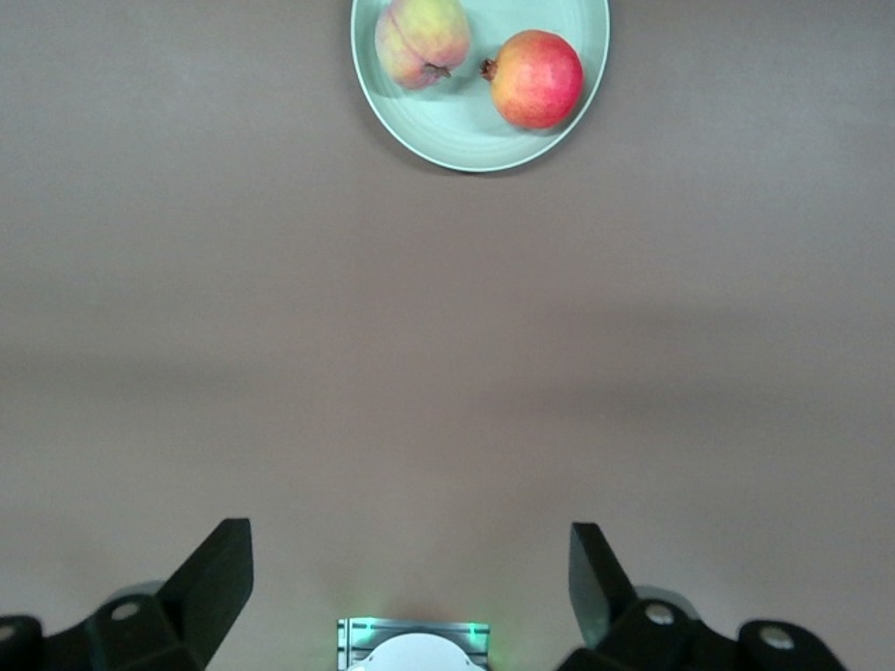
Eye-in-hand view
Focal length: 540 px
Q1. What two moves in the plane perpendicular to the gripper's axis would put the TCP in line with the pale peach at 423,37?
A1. left by 0.9cm, up by 26.8cm

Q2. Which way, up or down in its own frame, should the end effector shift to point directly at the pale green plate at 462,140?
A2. up

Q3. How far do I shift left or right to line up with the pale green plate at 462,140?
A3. right by 2.5cm

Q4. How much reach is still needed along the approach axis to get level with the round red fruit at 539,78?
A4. ~29.5cm

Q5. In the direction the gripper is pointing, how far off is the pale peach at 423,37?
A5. ~30.0cm

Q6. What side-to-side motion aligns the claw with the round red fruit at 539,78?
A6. right by 8.4cm

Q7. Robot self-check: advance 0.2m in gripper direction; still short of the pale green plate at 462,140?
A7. yes

